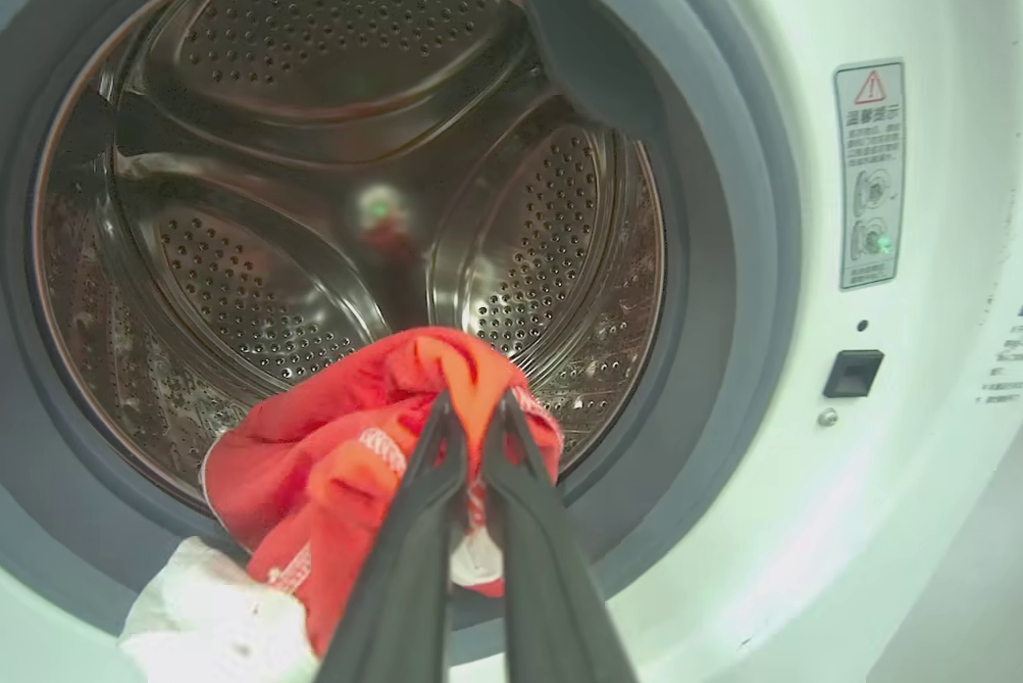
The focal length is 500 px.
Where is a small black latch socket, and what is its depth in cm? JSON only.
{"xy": [851, 373], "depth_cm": 21.2}
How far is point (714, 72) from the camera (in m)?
0.148
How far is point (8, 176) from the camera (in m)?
0.178
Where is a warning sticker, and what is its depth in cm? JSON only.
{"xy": [871, 173], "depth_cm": 17.3}
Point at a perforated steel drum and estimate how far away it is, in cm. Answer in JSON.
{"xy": [282, 167], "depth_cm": 47.5}
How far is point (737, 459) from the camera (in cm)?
22.4
